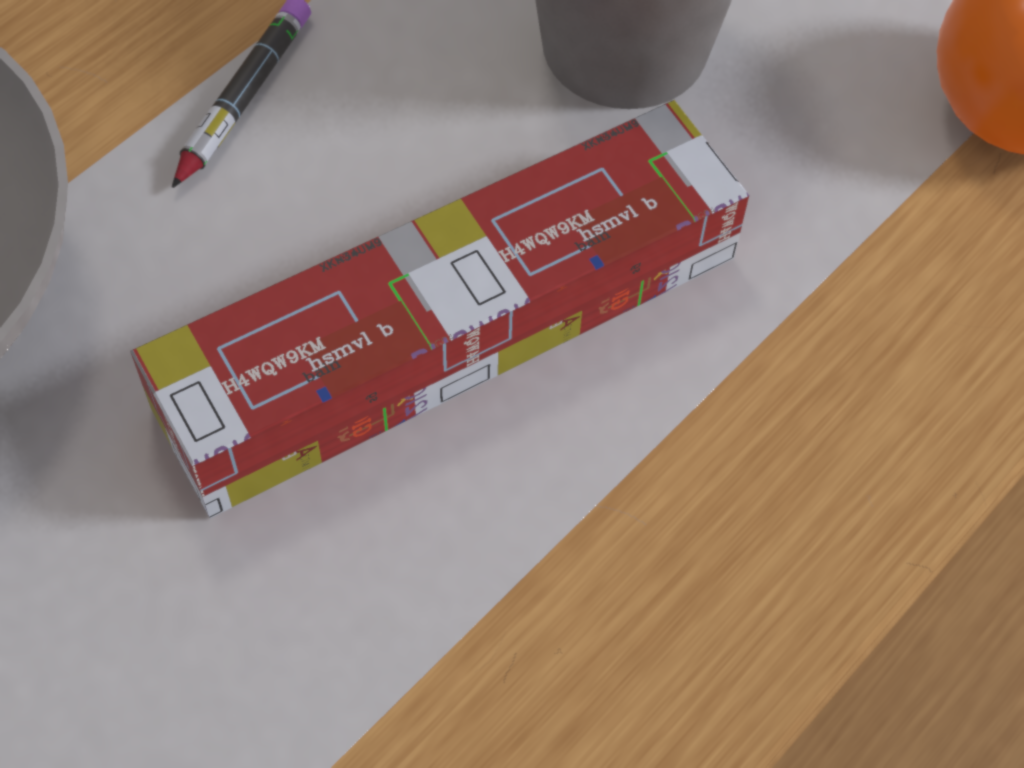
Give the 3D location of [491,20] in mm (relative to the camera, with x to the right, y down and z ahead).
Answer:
(-8, -139, 639)

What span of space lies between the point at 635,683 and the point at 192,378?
0.542ft

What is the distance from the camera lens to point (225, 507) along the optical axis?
0.535m

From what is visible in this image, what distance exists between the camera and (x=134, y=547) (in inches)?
20.90

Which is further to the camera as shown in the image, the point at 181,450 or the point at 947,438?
the point at 947,438

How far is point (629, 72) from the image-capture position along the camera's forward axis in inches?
23.45

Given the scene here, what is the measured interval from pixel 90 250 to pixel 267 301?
91 millimetres

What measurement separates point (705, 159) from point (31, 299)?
22.3 cm

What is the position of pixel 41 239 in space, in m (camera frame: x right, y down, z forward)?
(-0.156, -0.048, 0.554)

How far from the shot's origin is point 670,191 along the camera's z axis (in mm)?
553

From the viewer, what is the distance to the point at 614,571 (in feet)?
1.739

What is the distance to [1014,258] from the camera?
0.591 m

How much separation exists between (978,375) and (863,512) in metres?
0.068

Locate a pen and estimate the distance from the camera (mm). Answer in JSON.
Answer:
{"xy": [241, 89], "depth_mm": 608}

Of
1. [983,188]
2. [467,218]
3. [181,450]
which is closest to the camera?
[181,450]

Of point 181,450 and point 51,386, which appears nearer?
point 181,450

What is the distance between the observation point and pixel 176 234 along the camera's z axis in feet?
1.931

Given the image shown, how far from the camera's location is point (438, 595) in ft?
1.722
